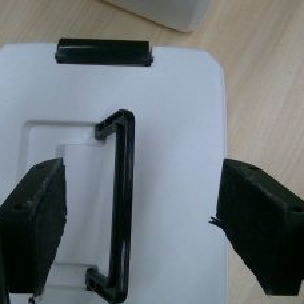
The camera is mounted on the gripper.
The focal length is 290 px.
width of the black latch @ (101, 51) in centimetres? A rough figure will do.
2 centimetres
The black handle @ (124, 200) is how far from the camera in centimetres? A rough figure will do.
15 centimetres
The black latch @ (101, 51) is how far from the camera in centimetres? A rough figure will do.
21 centimetres
What is the longest measurement of the black latch @ (101, 51) in centimetres? A rough figure will do.
7 centimetres
